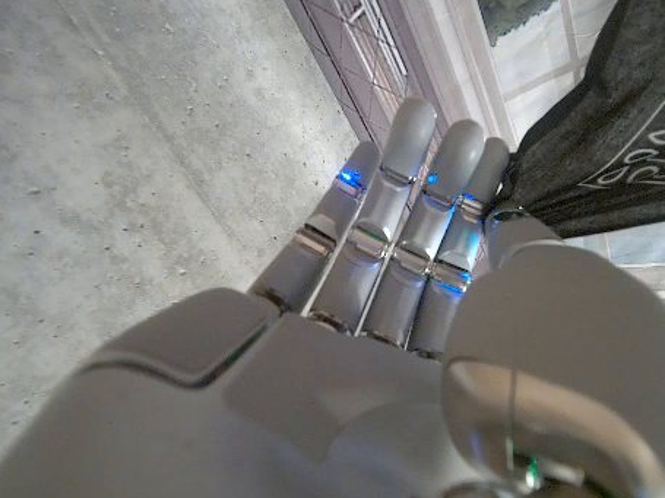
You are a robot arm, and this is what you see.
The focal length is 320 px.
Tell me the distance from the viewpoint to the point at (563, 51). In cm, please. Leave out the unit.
33.3

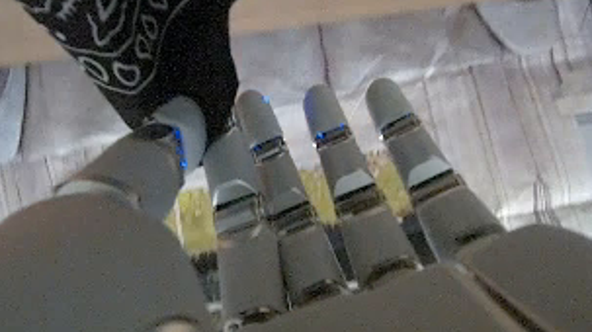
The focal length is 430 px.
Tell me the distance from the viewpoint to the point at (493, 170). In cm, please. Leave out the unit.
46.5

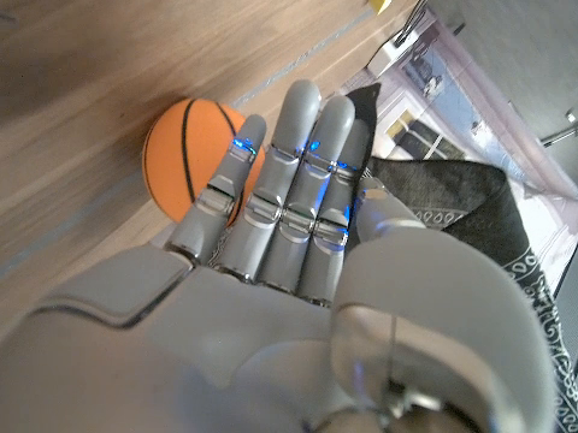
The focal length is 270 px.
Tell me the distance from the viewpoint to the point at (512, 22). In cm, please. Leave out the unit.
152.7

